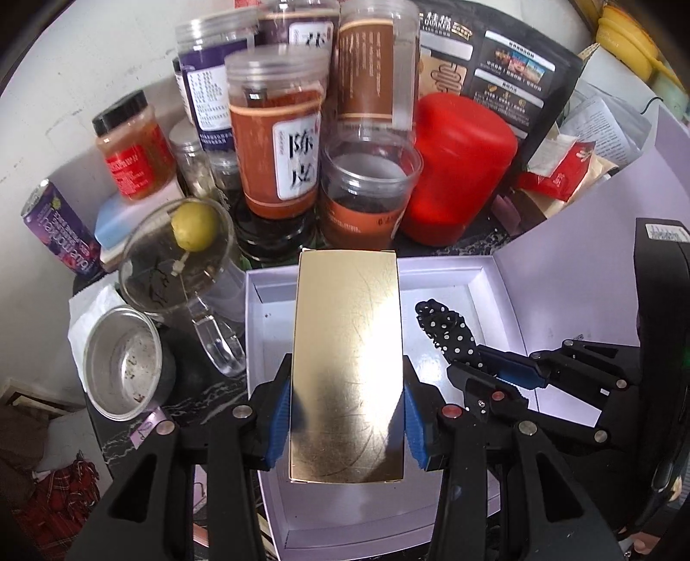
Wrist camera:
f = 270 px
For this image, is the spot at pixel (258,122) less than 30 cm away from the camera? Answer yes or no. yes
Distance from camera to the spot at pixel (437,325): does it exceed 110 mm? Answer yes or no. yes
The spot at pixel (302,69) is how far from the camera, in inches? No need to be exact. 4 in
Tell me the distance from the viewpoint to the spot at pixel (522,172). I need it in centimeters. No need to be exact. 27 cm
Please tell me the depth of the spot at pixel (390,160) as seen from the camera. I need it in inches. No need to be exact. 7 in
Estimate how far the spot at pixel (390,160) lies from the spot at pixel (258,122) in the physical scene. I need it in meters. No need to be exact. 0.10 m
